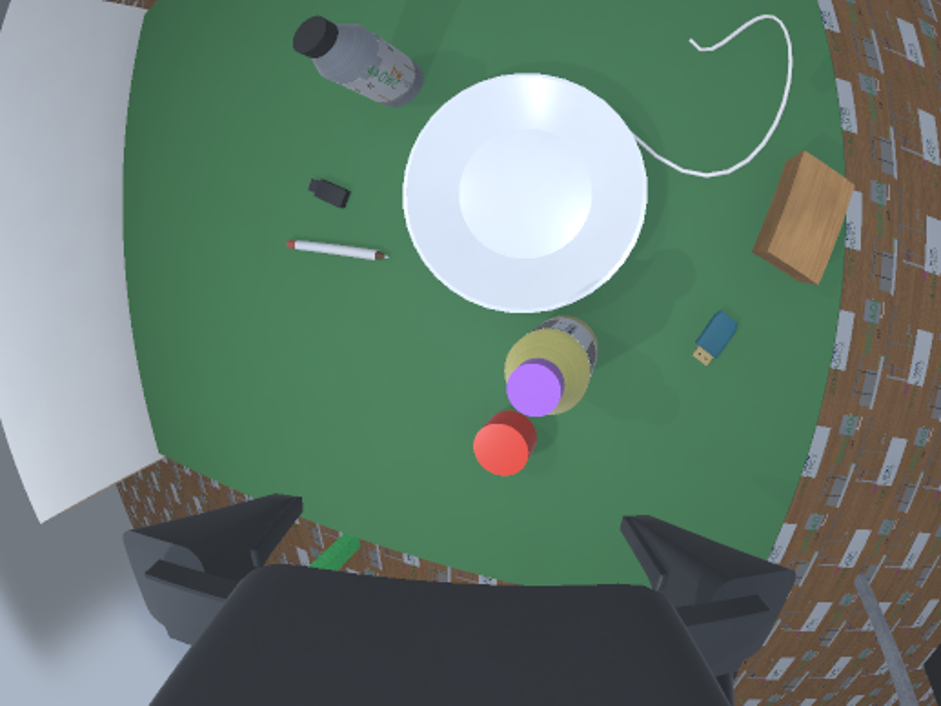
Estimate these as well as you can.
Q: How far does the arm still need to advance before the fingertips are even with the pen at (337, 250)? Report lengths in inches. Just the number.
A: 11.0
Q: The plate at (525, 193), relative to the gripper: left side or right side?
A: right
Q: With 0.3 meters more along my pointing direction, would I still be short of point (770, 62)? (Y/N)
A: N.
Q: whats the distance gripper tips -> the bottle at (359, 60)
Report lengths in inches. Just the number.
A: 11.7
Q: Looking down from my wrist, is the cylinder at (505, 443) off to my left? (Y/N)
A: N.
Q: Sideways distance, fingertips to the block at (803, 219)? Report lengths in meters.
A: 0.215 right
